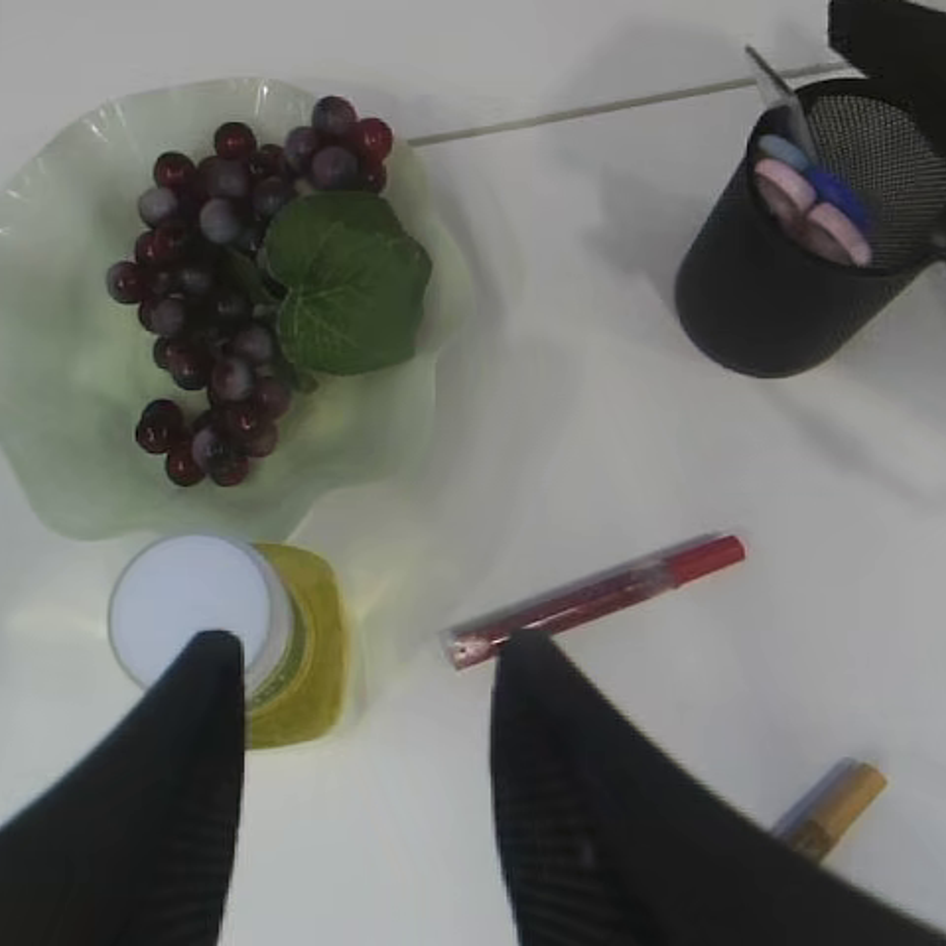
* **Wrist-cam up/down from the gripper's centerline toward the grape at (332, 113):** up
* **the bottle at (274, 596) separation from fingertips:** 10.6 cm
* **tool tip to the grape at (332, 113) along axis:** 32.1 cm
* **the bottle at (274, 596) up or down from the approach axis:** down
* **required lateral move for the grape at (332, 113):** left
